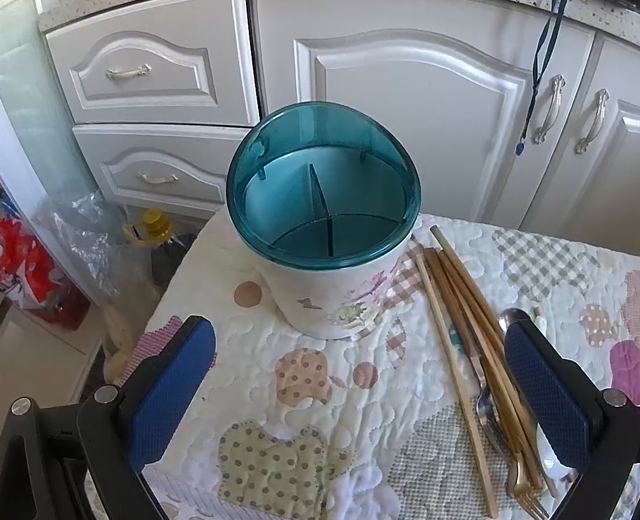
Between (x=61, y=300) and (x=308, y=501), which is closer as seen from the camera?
(x=308, y=501)

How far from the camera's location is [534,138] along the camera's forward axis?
402 mm

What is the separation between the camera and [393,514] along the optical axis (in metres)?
0.193

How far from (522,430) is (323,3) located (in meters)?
0.484

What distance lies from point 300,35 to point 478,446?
0.484m

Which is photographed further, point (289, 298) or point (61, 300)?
point (61, 300)

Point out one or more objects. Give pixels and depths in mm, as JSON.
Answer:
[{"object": "utensil holder", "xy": [323, 226], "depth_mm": 228}]

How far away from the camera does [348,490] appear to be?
0.678 feet

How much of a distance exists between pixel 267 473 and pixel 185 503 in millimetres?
71

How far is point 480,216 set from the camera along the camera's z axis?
1.808 ft

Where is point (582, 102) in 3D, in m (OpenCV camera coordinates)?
(0.347, -0.205, 0.335)

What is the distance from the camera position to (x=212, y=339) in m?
0.116

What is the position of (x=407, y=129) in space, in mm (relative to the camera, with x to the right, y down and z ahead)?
(122, -183, 460)

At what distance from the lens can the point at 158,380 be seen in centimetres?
8.2

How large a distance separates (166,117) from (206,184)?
0.476 ft

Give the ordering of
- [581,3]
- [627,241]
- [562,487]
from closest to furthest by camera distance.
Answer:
1. [562,487]
2. [581,3]
3. [627,241]

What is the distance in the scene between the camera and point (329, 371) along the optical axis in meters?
0.266

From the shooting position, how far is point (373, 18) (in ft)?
1.132
